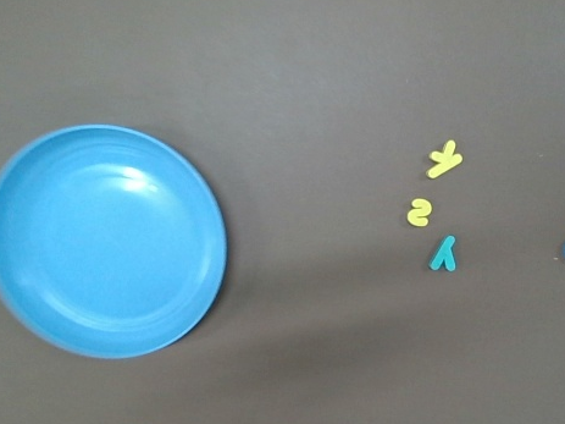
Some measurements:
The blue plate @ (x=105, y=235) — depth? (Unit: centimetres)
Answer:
41.1 cm.
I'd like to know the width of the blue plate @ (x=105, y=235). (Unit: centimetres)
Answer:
19.9 cm.
